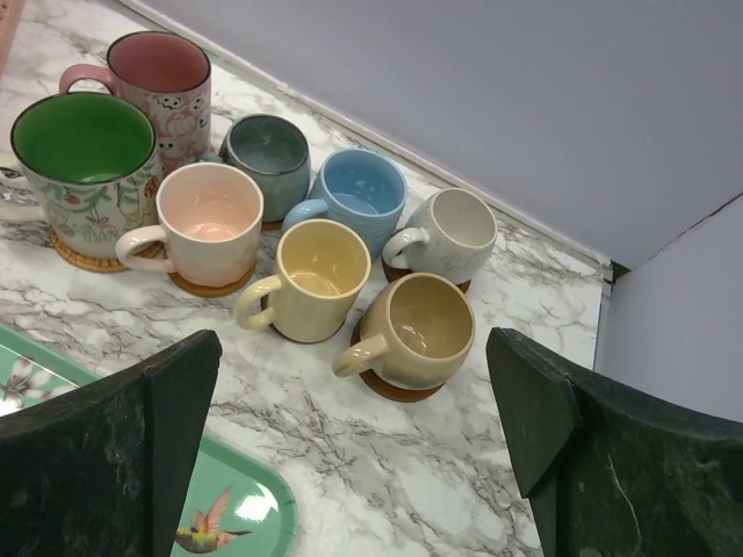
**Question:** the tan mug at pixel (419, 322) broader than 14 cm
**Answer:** no

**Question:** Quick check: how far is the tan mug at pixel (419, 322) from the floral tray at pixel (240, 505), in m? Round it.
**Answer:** 0.23 m

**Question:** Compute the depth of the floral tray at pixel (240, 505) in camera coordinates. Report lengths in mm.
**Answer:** 368 mm

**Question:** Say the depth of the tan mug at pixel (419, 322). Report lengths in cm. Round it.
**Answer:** 46 cm

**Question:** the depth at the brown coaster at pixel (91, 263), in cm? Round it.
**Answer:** 43 cm

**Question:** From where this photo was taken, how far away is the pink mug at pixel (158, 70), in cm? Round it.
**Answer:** 44 cm

